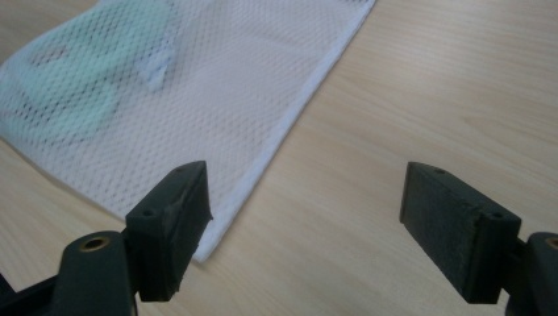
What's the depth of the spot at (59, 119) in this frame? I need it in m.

Roughly 0.231 m from the viewpoint.

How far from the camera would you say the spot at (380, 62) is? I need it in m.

0.240 m.

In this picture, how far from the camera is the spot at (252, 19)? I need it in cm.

Close to 28.4 cm.

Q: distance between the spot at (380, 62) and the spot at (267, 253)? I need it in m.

Estimated: 0.180 m.

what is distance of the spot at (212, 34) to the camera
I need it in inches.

About 10.8 in from the camera.

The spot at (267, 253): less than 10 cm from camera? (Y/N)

N

